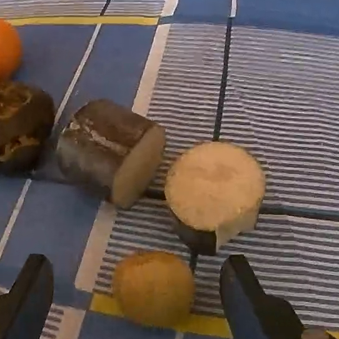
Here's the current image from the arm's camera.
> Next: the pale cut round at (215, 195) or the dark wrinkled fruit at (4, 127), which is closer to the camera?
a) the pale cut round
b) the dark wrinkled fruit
a
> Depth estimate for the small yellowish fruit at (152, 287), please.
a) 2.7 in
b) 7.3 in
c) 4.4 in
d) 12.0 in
c
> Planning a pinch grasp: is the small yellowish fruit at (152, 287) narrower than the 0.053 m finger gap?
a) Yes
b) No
a
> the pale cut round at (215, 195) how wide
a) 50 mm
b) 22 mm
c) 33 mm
c
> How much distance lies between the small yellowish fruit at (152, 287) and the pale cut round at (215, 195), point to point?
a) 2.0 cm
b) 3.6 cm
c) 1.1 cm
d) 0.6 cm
b
